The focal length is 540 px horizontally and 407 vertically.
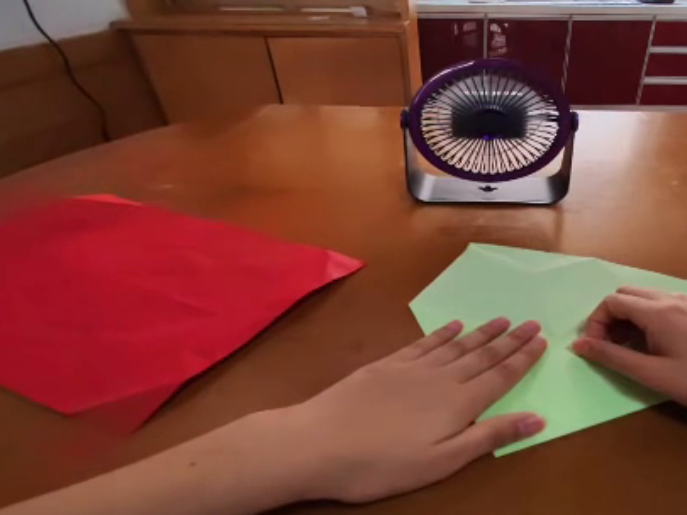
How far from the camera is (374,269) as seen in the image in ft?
1.41

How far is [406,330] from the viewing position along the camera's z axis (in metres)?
0.36

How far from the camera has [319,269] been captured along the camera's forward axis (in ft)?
1.42

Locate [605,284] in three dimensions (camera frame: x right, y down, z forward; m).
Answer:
(0.192, 0.029, 0.366)

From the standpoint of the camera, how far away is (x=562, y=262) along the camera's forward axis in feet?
1.30

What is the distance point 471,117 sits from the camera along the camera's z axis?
481 millimetres

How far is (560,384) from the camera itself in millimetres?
294

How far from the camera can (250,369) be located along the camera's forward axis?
35.3 cm

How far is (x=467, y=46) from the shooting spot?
6.50 meters

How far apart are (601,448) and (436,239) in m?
0.26

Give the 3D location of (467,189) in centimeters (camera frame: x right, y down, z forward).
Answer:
(12.9, -9.2, 53.9)

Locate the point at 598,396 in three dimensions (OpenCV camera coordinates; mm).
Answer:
(142, 105, 283)

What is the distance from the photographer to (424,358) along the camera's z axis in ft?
1.02
